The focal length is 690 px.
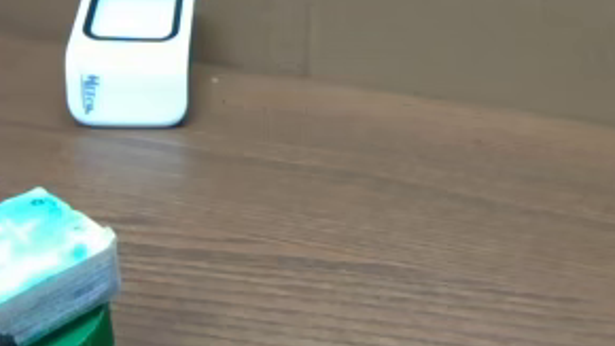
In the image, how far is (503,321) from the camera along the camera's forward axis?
14.75 inches

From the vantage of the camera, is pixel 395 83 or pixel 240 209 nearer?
pixel 240 209

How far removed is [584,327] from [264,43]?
39.5 cm

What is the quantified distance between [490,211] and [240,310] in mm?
191

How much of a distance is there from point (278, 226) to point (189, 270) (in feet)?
0.218

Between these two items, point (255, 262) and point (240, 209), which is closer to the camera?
point (255, 262)

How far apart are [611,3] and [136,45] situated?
38.5 cm

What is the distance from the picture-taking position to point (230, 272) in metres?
0.404

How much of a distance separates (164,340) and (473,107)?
0.369 meters

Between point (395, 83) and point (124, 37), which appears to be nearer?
point (124, 37)

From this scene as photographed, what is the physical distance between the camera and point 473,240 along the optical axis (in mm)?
438

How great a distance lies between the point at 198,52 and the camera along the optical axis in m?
0.671

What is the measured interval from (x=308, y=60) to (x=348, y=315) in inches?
12.73

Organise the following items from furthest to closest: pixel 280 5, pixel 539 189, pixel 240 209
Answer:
1. pixel 280 5
2. pixel 539 189
3. pixel 240 209

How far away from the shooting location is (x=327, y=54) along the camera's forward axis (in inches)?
24.98

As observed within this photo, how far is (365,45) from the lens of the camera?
0.621 metres

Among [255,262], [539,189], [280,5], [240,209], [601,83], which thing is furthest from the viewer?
[280,5]

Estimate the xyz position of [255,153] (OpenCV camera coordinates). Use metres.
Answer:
(-0.037, -0.015, 0.523)

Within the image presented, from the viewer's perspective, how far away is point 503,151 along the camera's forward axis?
543 millimetres

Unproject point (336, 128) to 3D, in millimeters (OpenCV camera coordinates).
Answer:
(25, -37, 567)

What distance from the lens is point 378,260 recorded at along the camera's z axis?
418 mm

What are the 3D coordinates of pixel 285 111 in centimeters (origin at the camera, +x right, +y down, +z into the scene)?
(-1.7, -5.3, 58.7)

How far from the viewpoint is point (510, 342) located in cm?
36.0
